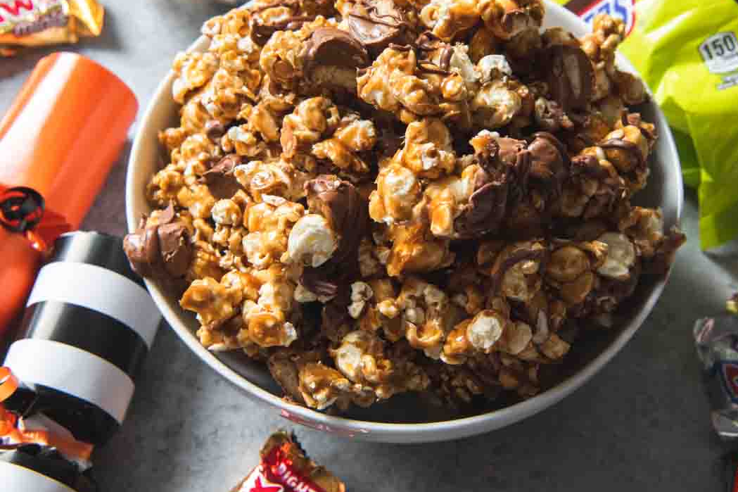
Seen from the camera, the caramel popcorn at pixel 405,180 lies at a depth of 479 millimetres.
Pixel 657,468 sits 572 millimetres from the camera.
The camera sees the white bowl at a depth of 519 millimetres.
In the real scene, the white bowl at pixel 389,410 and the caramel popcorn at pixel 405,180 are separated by 84 millimetres, point to point.
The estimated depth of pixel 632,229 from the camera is 515 millimetres.
